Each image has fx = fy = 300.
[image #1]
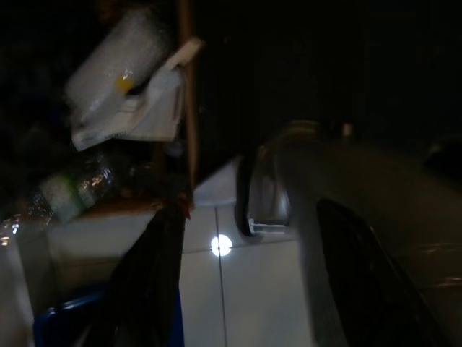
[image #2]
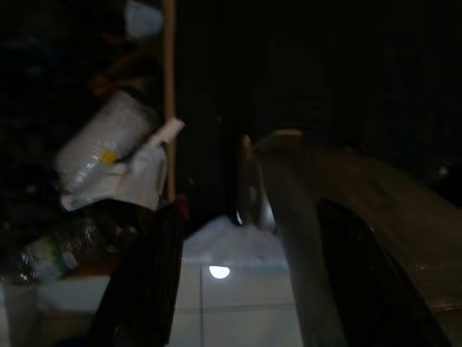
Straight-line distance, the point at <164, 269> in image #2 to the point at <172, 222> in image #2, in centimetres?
1.5 centimetres
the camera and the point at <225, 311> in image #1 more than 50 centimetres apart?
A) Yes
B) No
A)
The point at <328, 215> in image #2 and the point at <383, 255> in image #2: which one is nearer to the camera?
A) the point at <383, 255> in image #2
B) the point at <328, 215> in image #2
A)
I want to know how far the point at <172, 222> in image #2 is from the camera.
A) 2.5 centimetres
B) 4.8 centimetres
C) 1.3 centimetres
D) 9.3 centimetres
D)
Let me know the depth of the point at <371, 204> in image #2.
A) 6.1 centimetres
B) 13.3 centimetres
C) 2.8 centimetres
B)
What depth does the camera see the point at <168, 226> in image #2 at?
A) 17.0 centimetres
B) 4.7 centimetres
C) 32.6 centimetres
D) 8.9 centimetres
D)
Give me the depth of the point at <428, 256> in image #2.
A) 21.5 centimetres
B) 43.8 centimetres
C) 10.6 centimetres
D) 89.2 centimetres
C)
